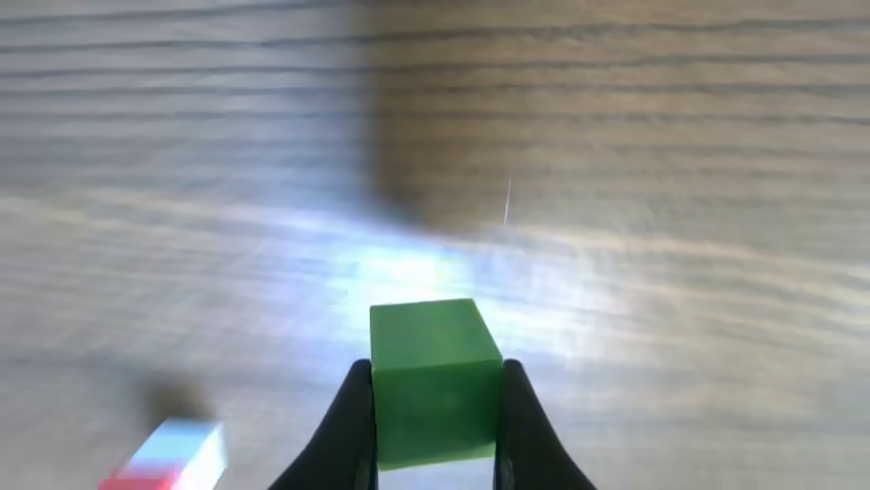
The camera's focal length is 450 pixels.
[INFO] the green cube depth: 9 cm.
